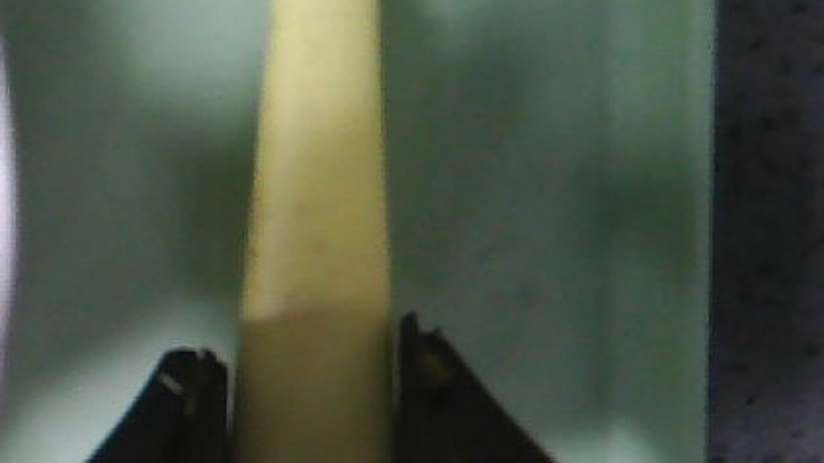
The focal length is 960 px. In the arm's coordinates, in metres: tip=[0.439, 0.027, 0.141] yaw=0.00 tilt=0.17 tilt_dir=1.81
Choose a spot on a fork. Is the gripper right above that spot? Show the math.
Fork: at (315, 219)
Spot straight below the gripper: (315, 421)
Gap right in the picture ≈ 0.001 m
Gap up in the picture ≈ 0.025 m
Picture right, in the arm's axes = (cos(yaw), sin(yaw)) = (cos(0.00), sin(0.00)) = (1.000, 0.000)
Picture up, in the arm's axes = (-sin(yaw), cos(yaw)) = (0.000, 1.000)
Move = gap right × picture right + gap up × picture up = 0.001 × (1.000, 0.000) + 0.025 × (0.000, 1.000) = (0.001, 0.025) m
Target = tip + move = (0.439, 0.027) + (0.001, 0.025) = (0.440, 0.052) m
Distance to move = √(0.001² + 0.025²) = 0.025 m
Lined up (within 0.02 m)? 0.025 ≥ 0.02, so no
